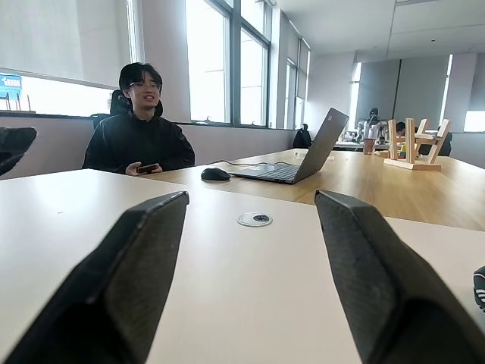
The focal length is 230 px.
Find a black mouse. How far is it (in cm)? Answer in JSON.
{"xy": [213, 174], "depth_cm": 73.8}
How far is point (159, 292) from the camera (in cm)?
7.5
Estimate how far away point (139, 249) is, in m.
0.06
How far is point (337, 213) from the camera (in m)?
0.08
